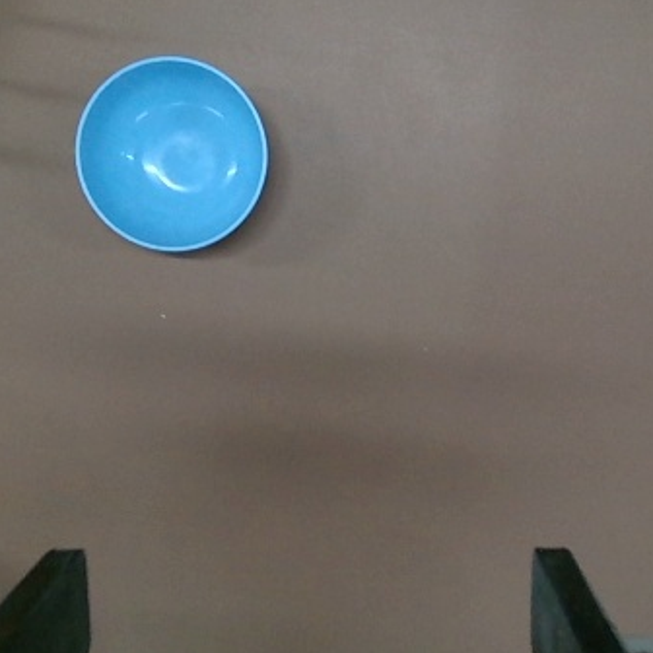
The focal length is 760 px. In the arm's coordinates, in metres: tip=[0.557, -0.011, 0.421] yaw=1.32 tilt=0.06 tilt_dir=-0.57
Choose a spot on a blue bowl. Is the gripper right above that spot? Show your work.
Blue bowl: pixel (170, 135)
Going straight down, the gripper lands at: (357, 279)
Offset right in the image ≈ -0.137 m
Offset up in the image ≈ 0.113 m
Image right, in the arm's axes = (cos(yaw), sin(yaw)) = (cos(1.32), sin(1.32)) = (0.248, 0.969)
Image up, in the arm's axes = (-sin(yaw), cos(yaw)) = (-0.969, 0.248)
Move = offset right × image right + offset up × image up = -0.137 × (0.248, 0.969) + 0.113 × (-0.969, 0.248) = (-0.143, -0.105) m
Target = tip + move = (0.557, -0.011) + (-0.143, -0.105) = (0.414, -0.116) m
Length of the move = √((-0.143)² + (-0.105)²) = 0.177 m
Lined up (within 0.02 m)? 0.177 ≥ 0.02, so no
